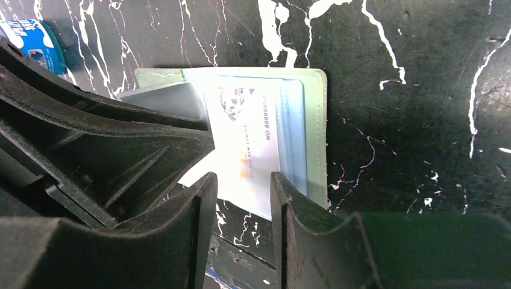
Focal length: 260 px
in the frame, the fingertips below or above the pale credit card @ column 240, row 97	below
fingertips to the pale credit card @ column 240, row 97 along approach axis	0.038 metres
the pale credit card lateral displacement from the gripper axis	left: 0.001 metres
